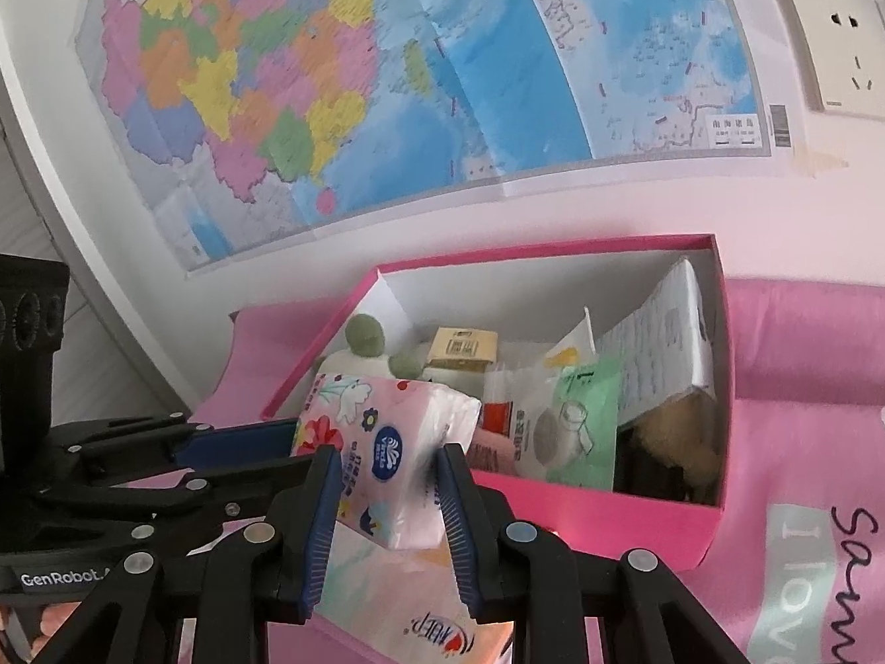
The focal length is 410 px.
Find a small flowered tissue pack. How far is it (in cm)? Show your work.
Pixel: (385, 428)
Opposite edges: (355, 530), (399, 381)
Apparent span = √((399 − 355)² + (530 − 381)²) = 155 px
Real span ≈ 5.0 cm
Distance from the camera = focal length × real span / apparent span = 410 × 5.0 / 155 = 13.2 cm
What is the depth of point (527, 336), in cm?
33.2
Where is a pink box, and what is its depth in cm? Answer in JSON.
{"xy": [532, 290], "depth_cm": 29.4}
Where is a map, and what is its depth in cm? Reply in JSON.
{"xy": [293, 61], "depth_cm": 30.1}
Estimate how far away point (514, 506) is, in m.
0.165
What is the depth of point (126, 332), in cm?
124.2
